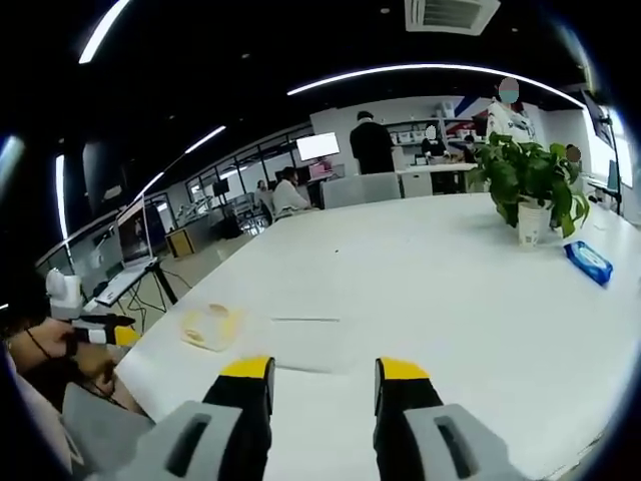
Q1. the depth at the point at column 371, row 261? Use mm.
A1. approx. 514 millimetres

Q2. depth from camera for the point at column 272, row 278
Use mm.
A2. approx. 565 millimetres

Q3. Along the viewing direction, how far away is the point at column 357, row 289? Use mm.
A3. approx. 423 millimetres

